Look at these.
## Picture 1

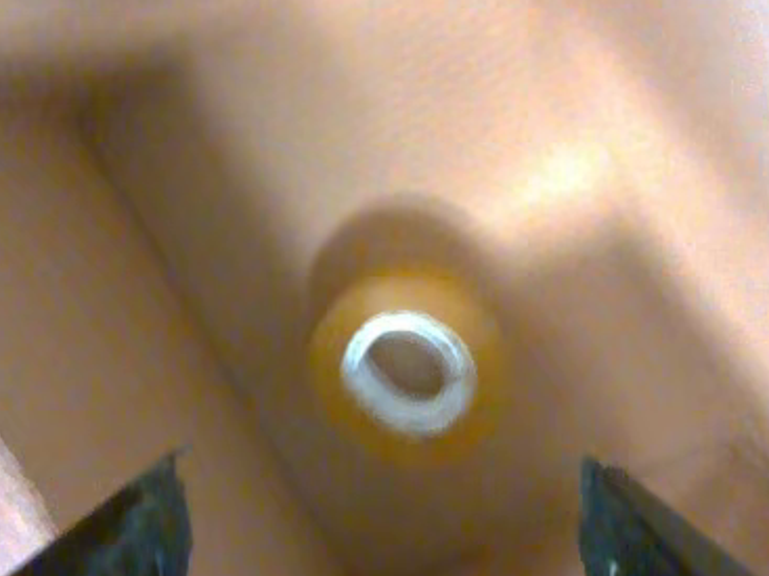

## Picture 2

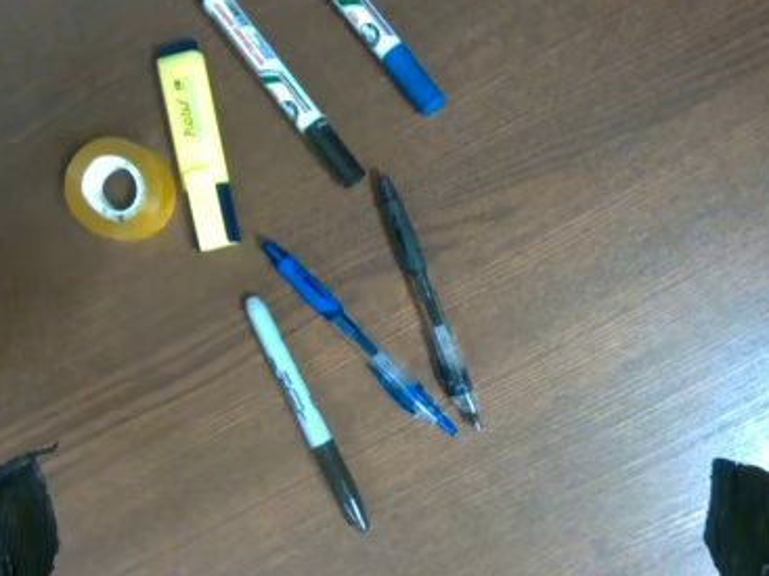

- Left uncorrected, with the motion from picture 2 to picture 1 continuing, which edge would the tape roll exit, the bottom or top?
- bottom
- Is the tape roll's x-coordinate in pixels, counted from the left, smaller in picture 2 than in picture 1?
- yes
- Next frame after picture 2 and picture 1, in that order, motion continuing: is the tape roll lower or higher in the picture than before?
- lower
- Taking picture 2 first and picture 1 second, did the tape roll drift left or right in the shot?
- right
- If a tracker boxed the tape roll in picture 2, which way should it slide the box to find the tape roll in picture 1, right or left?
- right
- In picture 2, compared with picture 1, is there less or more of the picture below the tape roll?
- more
